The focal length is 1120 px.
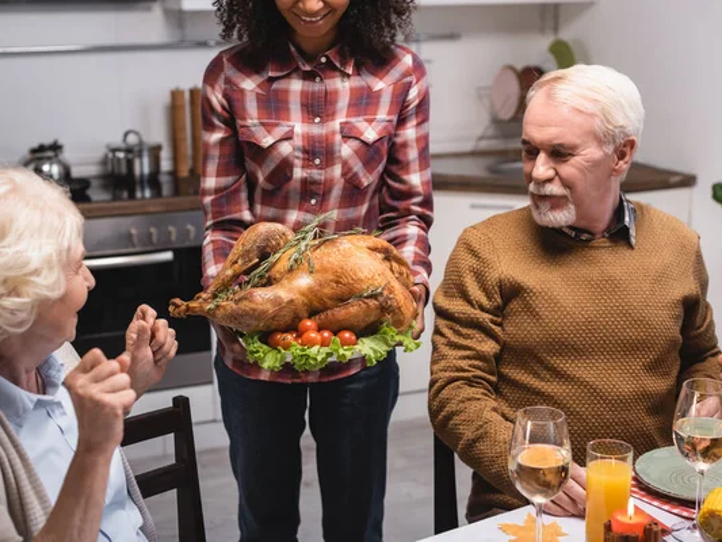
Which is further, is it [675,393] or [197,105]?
[197,105]

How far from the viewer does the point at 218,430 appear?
3.93 meters

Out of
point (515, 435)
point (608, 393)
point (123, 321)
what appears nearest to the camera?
point (515, 435)

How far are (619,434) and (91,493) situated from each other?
107 centimetres

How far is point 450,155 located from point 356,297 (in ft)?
8.81

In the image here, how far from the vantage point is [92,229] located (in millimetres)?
3530

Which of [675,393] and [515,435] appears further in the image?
[675,393]

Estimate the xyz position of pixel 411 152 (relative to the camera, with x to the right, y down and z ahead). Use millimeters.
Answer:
(105, -249, 2346)

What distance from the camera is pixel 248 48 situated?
7.60 ft

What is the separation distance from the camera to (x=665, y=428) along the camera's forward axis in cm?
213

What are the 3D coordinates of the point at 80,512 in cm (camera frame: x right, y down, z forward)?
(-34, 30, 136)

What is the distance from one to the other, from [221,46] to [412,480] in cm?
172

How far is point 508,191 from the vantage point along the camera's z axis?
3.78m

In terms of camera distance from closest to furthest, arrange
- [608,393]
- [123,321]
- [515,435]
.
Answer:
1. [515,435]
2. [608,393]
3. [123,321]

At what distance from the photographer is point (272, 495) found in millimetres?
2335

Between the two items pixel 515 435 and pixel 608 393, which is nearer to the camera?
pixel 515 435

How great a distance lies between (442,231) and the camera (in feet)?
12.9

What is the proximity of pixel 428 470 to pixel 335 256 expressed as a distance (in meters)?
2.00

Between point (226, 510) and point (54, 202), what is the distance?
7.04ft

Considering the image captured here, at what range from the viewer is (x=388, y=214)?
236cm

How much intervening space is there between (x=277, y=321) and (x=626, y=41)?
275 cm

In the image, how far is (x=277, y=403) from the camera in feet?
7.34

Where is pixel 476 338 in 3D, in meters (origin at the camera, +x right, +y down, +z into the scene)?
(0.21, 0.12, 2.06)
